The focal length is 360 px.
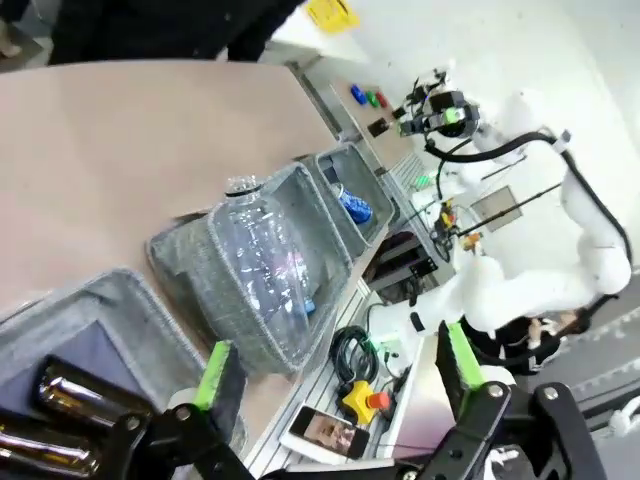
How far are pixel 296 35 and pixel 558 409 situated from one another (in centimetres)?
149.6

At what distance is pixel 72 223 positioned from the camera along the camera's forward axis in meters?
0.34

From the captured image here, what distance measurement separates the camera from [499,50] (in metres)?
2.58

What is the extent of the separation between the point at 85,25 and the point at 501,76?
317.7 centimetres

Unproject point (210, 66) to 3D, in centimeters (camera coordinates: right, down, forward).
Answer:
(-23.9, -38.5, 69.0)

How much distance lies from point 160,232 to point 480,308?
68.2 centimetres

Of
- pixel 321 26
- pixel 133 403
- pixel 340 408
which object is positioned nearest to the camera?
pixel 133 403

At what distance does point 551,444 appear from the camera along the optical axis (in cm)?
7.1

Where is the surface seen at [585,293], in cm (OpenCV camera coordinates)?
(61.4, 11.1, 68.2)

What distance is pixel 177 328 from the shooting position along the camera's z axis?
0.33 meters

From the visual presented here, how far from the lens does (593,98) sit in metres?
2.29

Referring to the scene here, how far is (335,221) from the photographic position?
71.1cm

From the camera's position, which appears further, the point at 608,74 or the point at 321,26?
the point at 608,74

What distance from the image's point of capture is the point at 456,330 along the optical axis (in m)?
0.13

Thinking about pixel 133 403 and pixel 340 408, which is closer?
pixel 133 403

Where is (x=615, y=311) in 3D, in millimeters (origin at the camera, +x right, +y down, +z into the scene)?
(2734, 612, 2541)

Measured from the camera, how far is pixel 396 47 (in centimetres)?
298.6

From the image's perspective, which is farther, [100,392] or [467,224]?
[467,224]

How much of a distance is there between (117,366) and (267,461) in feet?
1.23

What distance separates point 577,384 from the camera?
92.52 inches

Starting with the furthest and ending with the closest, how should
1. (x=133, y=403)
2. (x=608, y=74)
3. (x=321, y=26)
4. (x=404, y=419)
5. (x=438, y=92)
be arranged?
(x=608, y=74) → (x=321, y=26) → (x=404, y=419) → (x=438, y=92) → (x=133, y=403)

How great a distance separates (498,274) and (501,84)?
8.681 feet

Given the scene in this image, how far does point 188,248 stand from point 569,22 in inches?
134.09
